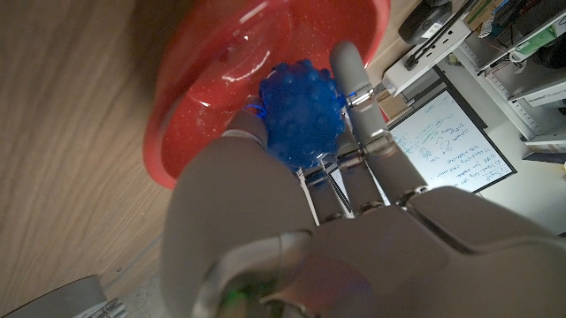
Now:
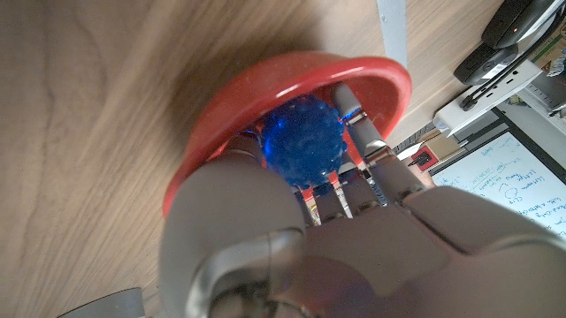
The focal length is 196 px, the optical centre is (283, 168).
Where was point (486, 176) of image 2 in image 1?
[427, 131]
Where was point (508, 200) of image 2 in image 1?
[442, 151]
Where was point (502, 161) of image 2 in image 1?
[440, 117]
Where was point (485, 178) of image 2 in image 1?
[426, 133]
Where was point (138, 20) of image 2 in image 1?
out of view
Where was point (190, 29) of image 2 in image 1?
out of view
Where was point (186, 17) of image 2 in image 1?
out of view
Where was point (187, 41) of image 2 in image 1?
out of view
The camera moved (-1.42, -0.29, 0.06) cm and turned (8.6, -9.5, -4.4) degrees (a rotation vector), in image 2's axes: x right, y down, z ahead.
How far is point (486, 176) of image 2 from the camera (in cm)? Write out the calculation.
In image 1: (427, 131)
Lens distortion: small
Corrected for the turn = (427, 131) rotated by (-8.6, 9.5, 4.4) degrees = (484, 172)
Disparity in y = 172 - 176 = -4 px, too small to triangulate
Depth ≈ 148.4 cm
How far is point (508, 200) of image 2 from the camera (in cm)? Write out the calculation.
In image 1: (442, 151)
Lens distortion: small
Corrected for the turn = (442, 151) rotated by (-8.6, 9.5, 4.4) degrees = (505, 196)
Disparity in y = 196 - 200 = -4 px, too small to triangulate
Depth ≈ 140.0 cm
